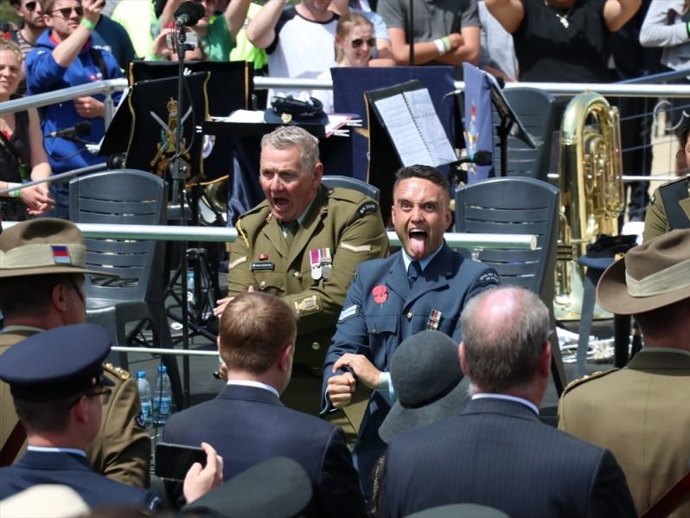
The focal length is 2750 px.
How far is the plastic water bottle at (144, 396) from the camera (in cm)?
1517.2
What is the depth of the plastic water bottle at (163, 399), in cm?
1503.9
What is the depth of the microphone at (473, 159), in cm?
1767.2
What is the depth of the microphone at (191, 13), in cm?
1684.4
